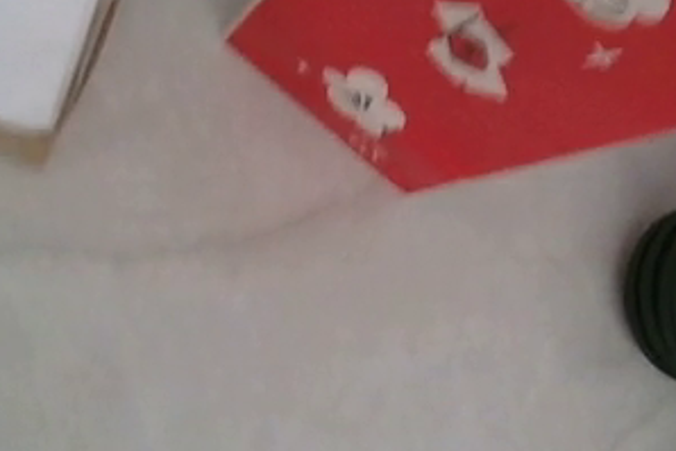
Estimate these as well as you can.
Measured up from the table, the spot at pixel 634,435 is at 0.0 cm.
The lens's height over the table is 36.6 cm.
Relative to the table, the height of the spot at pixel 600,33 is 17.9 cm.
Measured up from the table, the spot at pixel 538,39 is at 15.8 cm.
